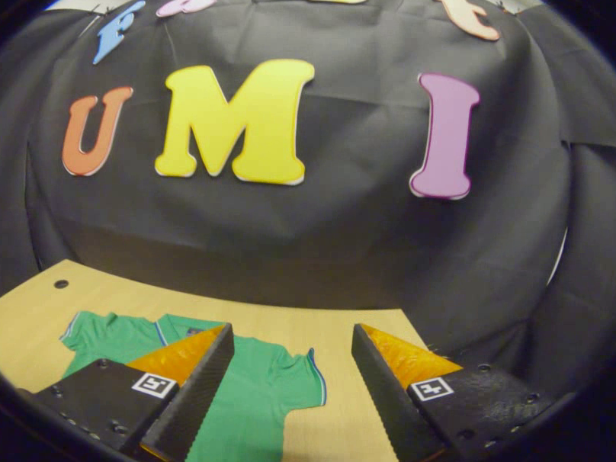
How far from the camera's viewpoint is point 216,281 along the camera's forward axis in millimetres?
515

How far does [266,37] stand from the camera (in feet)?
1.069

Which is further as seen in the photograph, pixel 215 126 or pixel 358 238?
pixel 358 238

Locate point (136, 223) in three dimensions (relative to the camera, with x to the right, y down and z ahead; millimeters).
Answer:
(-364, -13, 426)

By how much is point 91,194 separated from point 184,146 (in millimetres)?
260

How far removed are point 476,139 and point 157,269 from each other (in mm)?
806

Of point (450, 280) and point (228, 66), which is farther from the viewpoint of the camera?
point (450, 280)

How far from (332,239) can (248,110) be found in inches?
12.91

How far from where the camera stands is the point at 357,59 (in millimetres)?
356

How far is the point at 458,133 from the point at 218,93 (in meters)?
0.503

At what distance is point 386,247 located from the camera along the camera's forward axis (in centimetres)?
51.5

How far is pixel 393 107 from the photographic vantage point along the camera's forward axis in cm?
39.9

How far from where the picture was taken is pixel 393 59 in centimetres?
35.7

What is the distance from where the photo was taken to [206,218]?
444mm

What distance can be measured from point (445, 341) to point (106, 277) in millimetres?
1011

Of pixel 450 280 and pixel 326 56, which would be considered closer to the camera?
pixel 326 56

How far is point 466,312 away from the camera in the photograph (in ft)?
1.875

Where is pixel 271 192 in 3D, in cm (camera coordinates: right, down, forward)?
(-6.8, -8.2, 45.2)

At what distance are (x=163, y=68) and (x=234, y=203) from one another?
0.367 metres

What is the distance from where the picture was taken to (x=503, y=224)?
0.494 metres

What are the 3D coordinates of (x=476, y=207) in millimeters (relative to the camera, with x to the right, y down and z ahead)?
(403, -58, 482)
